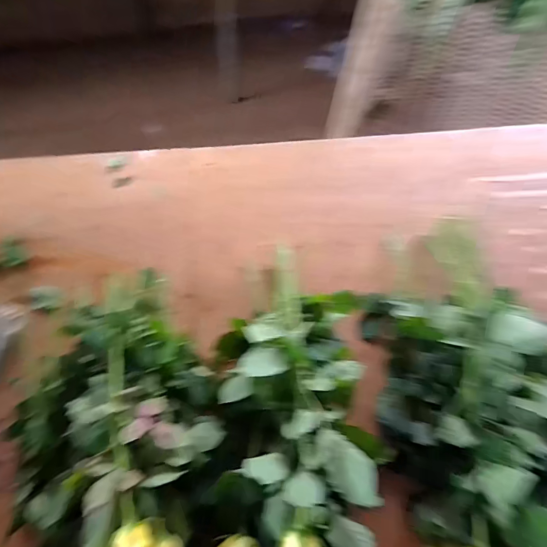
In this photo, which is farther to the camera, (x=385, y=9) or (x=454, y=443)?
(x=385, y=9)

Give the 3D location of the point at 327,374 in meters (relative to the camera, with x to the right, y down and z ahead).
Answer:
(0.073, 0.148, 0.509)

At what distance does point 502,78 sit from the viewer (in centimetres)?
204.6

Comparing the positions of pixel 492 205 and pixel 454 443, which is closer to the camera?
pixel 454 443

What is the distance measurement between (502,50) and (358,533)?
2.264 m

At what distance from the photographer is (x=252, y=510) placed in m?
0.393

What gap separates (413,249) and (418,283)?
0.072 metres

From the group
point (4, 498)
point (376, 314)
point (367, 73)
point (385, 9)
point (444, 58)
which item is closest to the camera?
point (4, 498)

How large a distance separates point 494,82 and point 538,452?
2117mm

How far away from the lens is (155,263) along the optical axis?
70.8 centimetres

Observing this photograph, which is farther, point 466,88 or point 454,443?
point 466,88

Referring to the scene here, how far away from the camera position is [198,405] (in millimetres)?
478

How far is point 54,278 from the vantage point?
2.259ft

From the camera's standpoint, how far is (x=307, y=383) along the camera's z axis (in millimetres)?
476

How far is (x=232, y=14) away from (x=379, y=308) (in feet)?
6.595

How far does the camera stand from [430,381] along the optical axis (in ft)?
1.817

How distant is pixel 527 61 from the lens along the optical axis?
197.3 cm

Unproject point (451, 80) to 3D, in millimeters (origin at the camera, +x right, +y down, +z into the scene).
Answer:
(874, -944, 2094)

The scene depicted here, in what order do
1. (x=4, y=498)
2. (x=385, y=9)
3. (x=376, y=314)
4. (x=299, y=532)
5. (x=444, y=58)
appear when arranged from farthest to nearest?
(x=444, y=58)
(x=385, y=9)
(x=376, y=314)
(x=4, y=498)
(x=299, y=532)

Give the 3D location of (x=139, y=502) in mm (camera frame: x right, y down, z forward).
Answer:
(-150, 256, 357)

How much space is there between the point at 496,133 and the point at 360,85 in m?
1.029

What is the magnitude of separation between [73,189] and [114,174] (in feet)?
0.308

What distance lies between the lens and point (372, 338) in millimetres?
636
